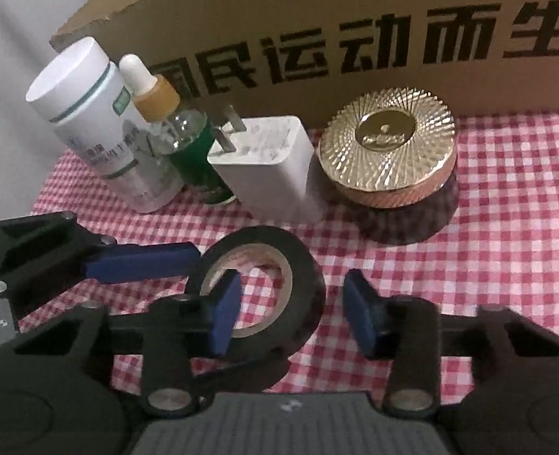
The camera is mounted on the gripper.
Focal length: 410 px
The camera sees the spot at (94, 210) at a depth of 30 cm.
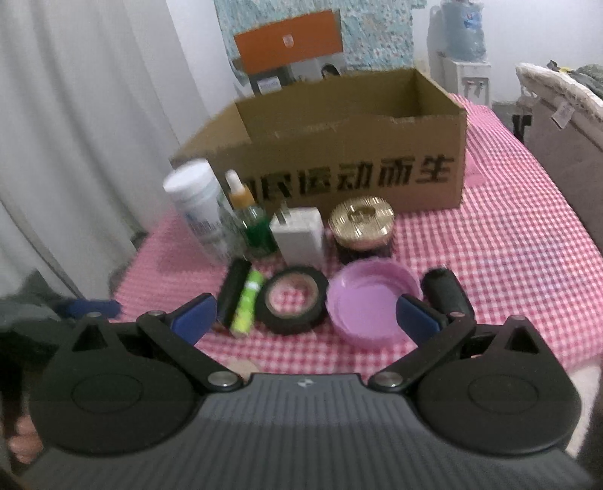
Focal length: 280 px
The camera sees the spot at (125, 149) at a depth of 114 cm.
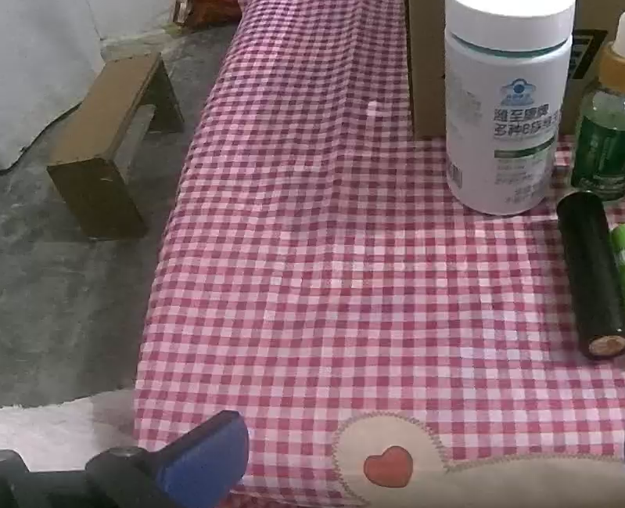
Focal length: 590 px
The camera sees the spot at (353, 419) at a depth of 22 cm.
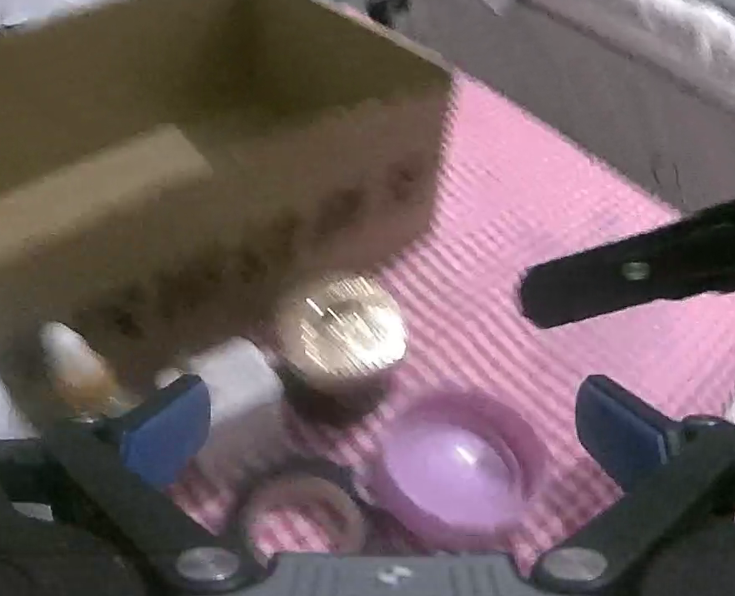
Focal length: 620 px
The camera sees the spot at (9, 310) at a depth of 21 cm.
